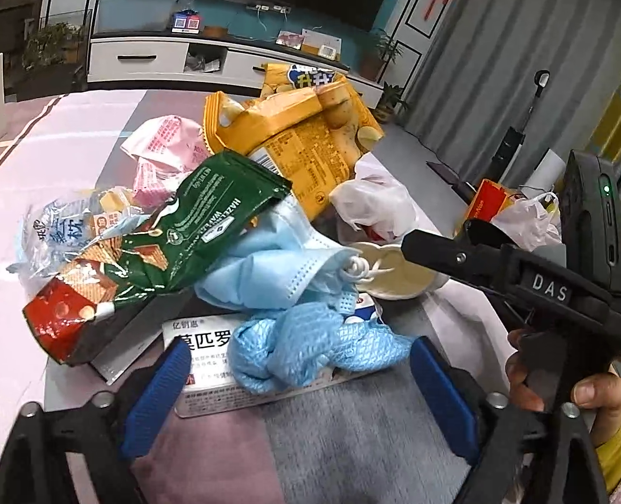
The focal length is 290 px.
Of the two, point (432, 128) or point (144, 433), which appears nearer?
point (144, 433)

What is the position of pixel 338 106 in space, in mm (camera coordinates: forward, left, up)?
(175, -19, 95)

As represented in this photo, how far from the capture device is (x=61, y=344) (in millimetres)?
75

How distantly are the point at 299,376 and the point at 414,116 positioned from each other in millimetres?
2846

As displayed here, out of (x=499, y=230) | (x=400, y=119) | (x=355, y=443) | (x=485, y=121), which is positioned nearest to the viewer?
(x=355, y=443)

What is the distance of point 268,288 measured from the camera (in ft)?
0.384

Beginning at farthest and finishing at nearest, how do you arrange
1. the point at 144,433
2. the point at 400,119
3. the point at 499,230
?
the point at 400,119 → the point at 499,230 → the point at 144,433

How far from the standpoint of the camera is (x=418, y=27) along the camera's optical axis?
184.4cm

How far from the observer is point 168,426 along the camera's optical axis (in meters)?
0.114

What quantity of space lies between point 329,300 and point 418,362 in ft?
0.213

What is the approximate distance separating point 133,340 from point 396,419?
164 mm

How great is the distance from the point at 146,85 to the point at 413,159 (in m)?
1.841

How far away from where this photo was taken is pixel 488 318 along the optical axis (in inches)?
10.50

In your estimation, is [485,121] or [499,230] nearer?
[499,230]

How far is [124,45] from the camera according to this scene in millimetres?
1060

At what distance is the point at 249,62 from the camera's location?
1488 mm

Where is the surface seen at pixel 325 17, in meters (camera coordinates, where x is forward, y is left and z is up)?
(1.614, -0.126, 1.691)

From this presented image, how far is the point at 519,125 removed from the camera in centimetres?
156.1

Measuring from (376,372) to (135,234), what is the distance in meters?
0.166

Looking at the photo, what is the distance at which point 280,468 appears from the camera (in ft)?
0.390

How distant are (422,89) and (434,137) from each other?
49.1 centimetres

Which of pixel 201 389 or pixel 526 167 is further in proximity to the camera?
pixel 526 167

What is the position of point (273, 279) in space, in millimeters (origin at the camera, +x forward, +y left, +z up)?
(117, 15, -11)
